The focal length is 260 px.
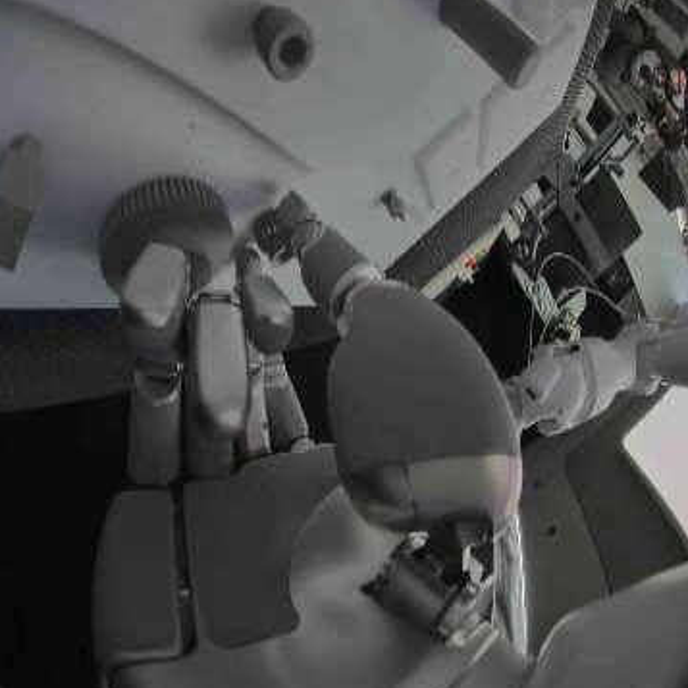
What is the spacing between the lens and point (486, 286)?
7.714ft

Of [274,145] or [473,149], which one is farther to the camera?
[473,149]

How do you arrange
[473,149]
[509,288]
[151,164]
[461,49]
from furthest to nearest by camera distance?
[509,288], [473,149], [461,49], [151,164]

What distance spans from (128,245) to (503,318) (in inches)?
110.57

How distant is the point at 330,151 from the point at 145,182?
8.0 cm

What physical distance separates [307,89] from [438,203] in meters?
0.206

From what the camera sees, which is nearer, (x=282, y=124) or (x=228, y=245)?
(x=282, y=124)

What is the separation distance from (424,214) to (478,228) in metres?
0.352

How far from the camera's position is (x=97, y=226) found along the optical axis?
67 millimetres

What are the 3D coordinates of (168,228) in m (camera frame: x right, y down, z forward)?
(-0.065, -0.033, 0.078)

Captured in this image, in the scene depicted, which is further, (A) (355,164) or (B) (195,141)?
(A) (355,164)

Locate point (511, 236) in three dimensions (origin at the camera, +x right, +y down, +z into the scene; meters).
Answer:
(1.313, -0.616, 1.711)

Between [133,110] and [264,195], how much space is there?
0.236 feet

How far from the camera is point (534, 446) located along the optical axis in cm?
224.0

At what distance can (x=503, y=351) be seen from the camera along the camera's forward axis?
92.81 inches

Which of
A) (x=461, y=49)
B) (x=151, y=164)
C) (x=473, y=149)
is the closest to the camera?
(x=151, y=164)

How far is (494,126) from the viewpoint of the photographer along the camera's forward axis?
0.578 ft

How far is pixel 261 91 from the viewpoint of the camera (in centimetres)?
5.9

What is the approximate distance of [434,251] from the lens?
0.453 m

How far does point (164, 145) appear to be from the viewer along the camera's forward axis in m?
0.063

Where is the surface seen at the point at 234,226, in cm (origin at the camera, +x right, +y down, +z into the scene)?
(-5.6, -4.8, 12.0)

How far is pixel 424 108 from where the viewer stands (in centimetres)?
11.9
